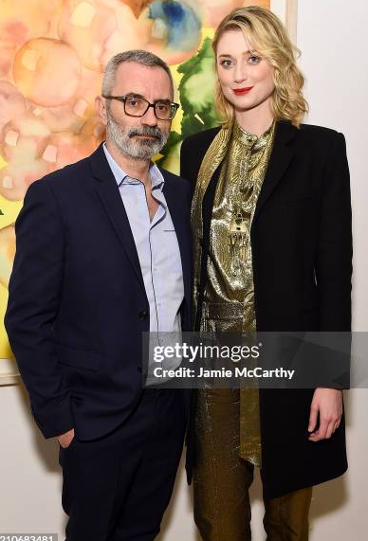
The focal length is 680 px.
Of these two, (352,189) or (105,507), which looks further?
(352,189)

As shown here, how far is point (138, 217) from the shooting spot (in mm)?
2108

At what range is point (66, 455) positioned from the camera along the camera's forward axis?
6.85 ft

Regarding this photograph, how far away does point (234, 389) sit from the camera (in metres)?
2.27

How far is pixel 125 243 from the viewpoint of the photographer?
201cm

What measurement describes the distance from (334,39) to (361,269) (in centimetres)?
97

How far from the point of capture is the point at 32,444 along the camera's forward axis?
2.70m

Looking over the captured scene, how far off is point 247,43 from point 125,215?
0.69m

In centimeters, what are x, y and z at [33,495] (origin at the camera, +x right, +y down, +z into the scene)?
(-60, 90, 273)

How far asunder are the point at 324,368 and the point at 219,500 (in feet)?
1.96

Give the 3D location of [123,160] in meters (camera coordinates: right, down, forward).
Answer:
(-0.19, -0.34, 2.12)

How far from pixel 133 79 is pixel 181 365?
92 centimetres

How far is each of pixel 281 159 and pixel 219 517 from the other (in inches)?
48.9

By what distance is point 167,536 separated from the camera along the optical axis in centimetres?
290

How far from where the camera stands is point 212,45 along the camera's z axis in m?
2.33

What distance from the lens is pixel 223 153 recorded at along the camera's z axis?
7.61 feet

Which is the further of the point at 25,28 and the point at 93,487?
the point at 25,28

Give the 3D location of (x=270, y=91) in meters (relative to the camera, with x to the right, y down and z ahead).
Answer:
(0.29, -0.59, 2.23)

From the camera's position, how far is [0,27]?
2.42 m

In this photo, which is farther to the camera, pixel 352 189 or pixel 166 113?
pixel 352 189

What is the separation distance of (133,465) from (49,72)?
1433 millimetres
